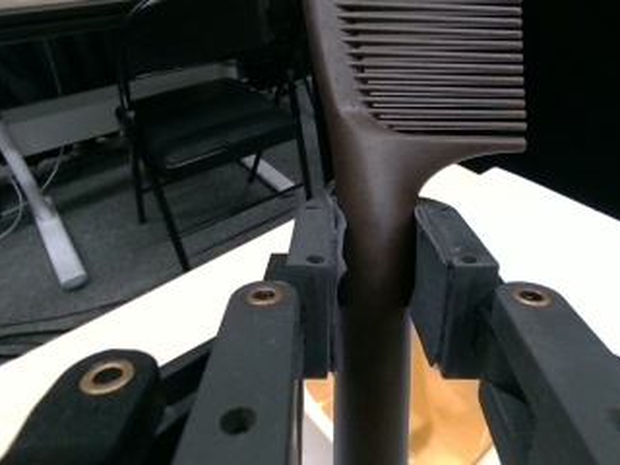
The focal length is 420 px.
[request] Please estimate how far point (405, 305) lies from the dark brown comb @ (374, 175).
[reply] 33 mm
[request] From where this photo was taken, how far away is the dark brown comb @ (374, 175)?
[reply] 97 mm
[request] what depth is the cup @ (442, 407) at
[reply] 236 mm
